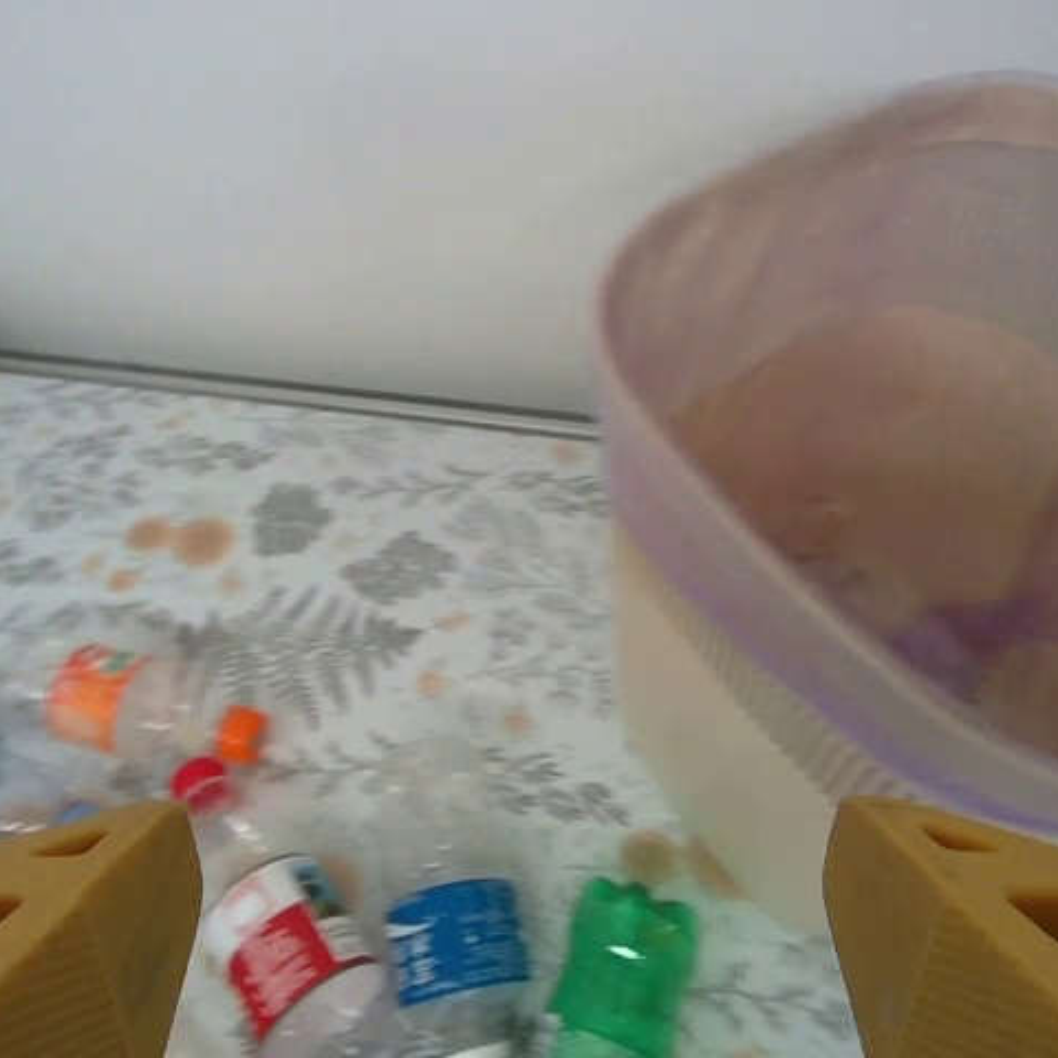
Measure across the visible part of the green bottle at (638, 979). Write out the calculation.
Real size ≈ 5.7 cm
Endpoints: (565, 961), (687, 992)
Apparent size = √((687 - 565)² + (992 - 961)²) = 126 px
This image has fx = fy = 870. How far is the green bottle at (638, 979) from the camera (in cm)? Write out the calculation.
Depth = focal length × real size / apparent size = 870 × 5.7 / 126 = 39.4 cm
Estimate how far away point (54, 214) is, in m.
0.616
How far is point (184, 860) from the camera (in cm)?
9.1
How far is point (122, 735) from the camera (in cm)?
46.9
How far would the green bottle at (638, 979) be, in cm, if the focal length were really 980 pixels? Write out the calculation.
Depth = focal length × real size / apparent size = 980 × 5.7 / 126 = 44.3 cm
